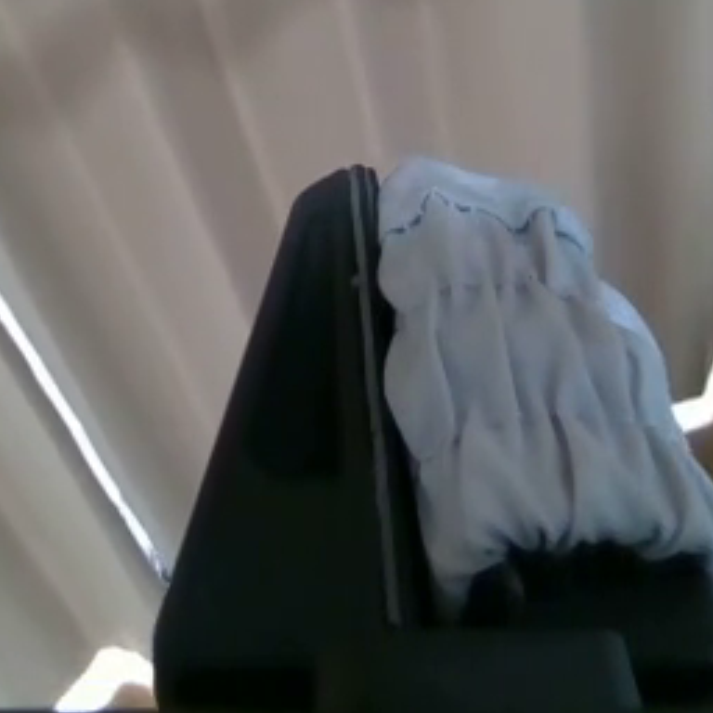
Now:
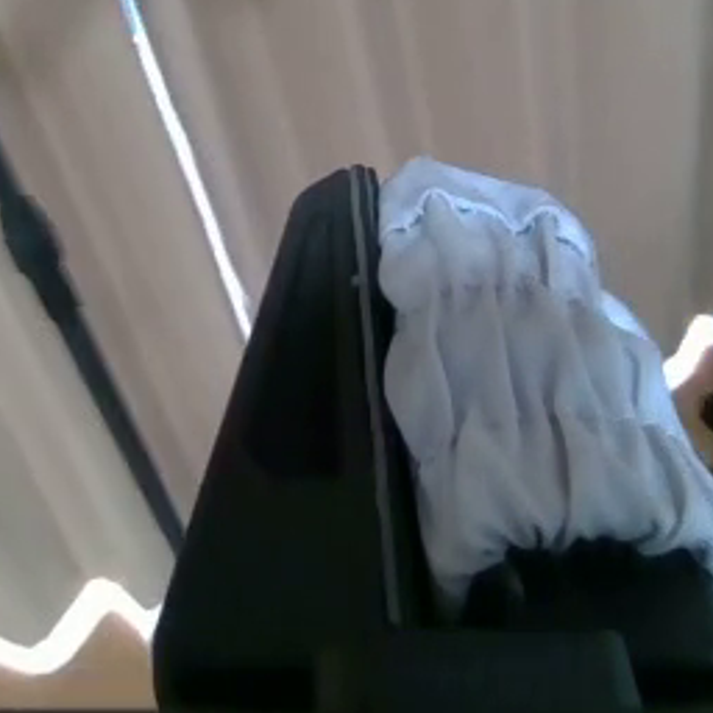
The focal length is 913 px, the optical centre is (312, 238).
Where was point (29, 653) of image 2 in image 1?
out of view
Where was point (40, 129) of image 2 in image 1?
out of view
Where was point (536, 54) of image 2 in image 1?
[396, 160]
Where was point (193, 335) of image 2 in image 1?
[31, 469]
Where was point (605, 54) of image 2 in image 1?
[481, 153]
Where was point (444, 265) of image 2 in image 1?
moved
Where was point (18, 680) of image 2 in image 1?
out of view
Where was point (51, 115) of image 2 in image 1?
out of view
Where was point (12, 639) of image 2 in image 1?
out of view
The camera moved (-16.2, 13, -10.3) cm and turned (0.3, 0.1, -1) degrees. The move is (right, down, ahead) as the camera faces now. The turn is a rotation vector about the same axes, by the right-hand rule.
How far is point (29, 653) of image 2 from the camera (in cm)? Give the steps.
Same point in image 1: out of view, so can't triangulate
Estimated depth ≈ 127.3 cm
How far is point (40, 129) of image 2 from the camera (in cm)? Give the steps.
Same point in image 1: out of view, so can't triangulate
Estimated depth ≈ 89.2 cm
